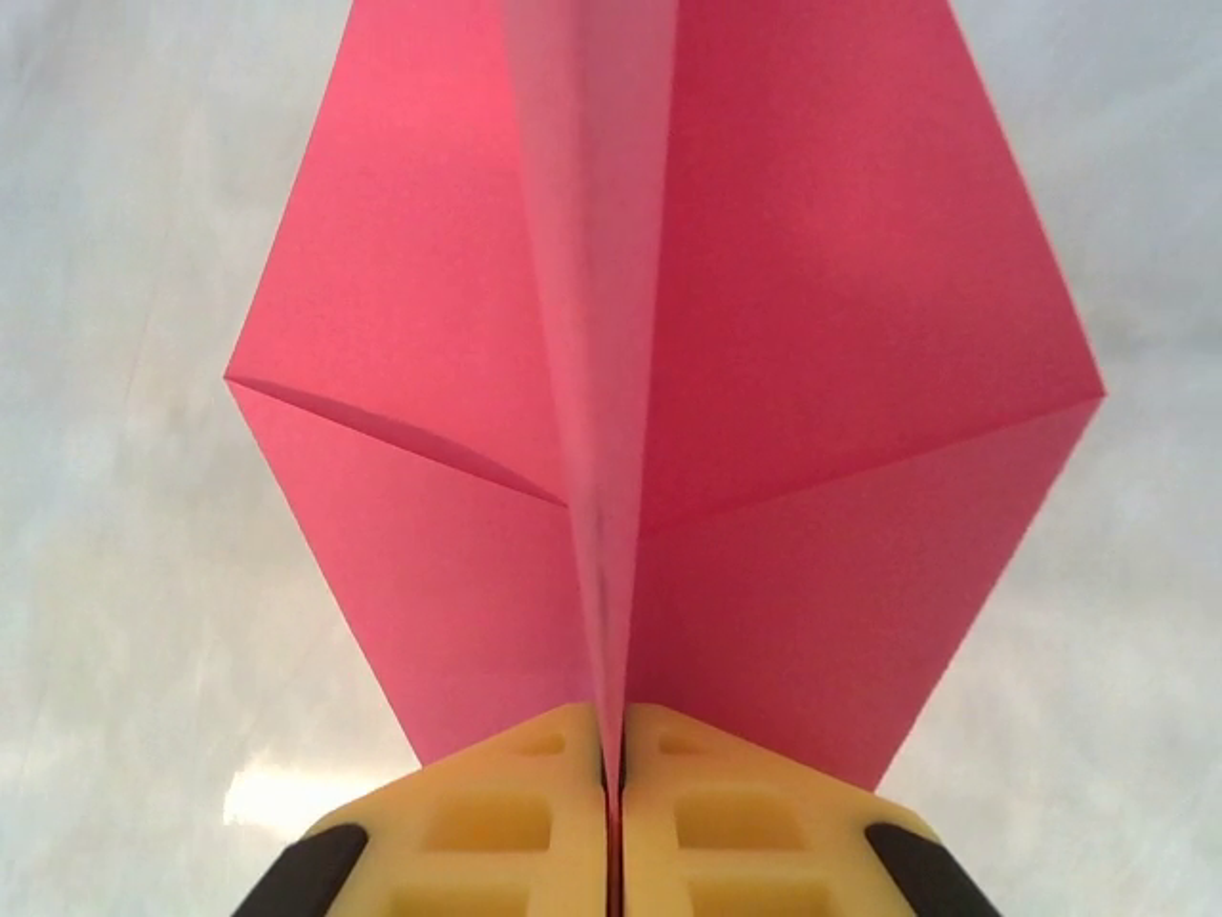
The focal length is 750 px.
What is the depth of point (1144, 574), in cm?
13.0
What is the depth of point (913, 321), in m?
0.094
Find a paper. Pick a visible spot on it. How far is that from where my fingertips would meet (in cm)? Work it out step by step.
Where the fingertips would meet: at (613, 744), depth ≈ 9.3 cm
Paper: at (663, 377), depth ≈ 9.3 cm
Ahead = object depth - fingertip depth = 9.3 - 9.3 = 0.0 cm
Right of the fingertips ≈ 0.6 cm
Down from the fingertips ≈ -4.5 cm
Total distance = sqrt(ahead^2 + right^2 + down^2) = sqrt(0.0^2 + 0.6^2 + (-4.5)^2) = 4.5 cm
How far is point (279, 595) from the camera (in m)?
0.140
